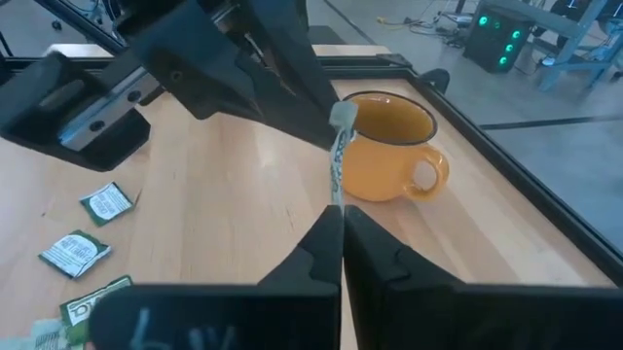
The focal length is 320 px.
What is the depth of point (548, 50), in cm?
321.7
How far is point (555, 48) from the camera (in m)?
3.159
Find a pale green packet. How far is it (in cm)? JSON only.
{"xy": [107, 203], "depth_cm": 33.9}
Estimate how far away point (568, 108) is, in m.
2.794
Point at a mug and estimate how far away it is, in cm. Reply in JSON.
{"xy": [387, 147], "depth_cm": 31.9}
